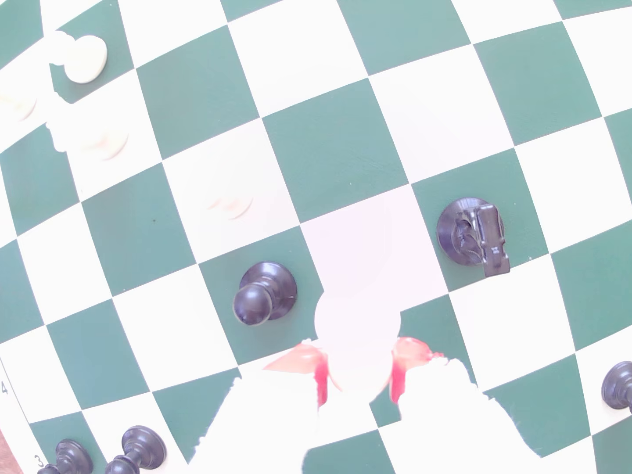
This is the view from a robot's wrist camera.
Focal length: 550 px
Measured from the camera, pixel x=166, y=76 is 18 cm away.
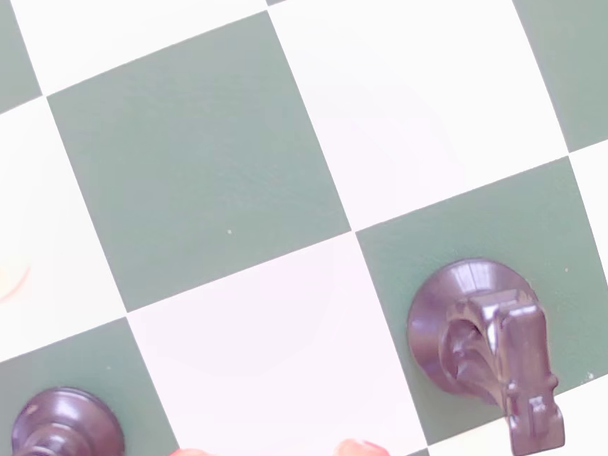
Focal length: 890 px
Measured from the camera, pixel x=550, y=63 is 14 cm away.
